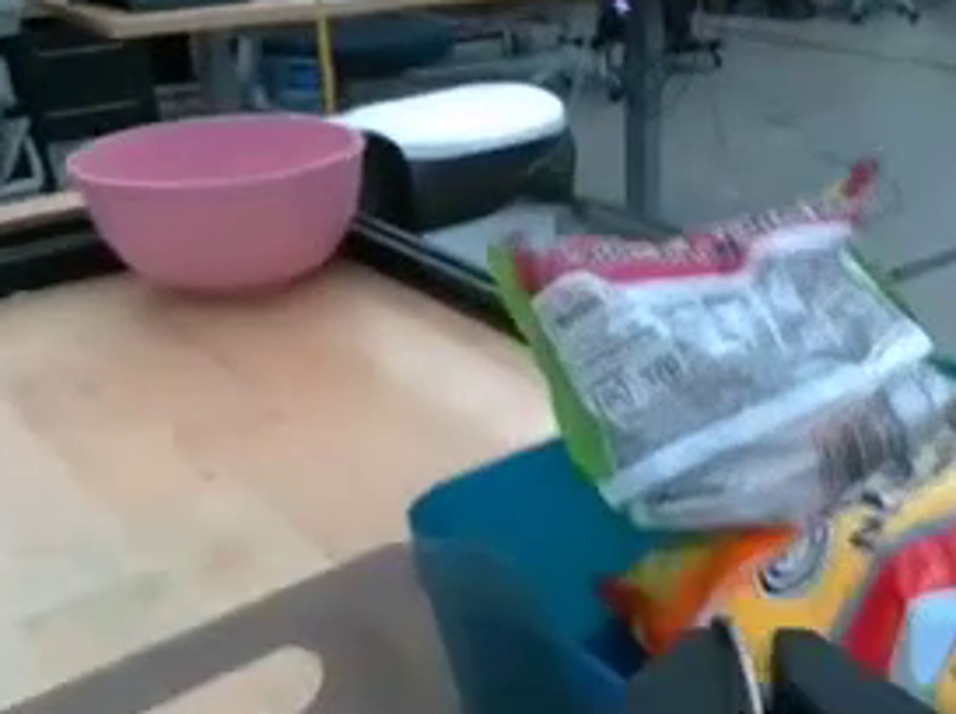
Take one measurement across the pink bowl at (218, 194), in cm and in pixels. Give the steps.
Physical span ~ 13.4 cm
Edge pixels: (87, 211), (360, 196)
Span in the image = sqrt((360 - 87)**2 + (211 - 196)**2) = 273 px
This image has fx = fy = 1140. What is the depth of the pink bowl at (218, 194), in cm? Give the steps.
Depth = focal length * physical span / span in the image = 1140 * 13.4 / 273 = 56.0 cm
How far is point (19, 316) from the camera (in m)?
0.592
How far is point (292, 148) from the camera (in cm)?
64.7
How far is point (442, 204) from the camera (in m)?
1.891
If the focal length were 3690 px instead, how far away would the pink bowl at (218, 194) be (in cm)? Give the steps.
Depth = focal length * physical span / span in the image = 3690 * 13.4 / 273 = 181.1 cm
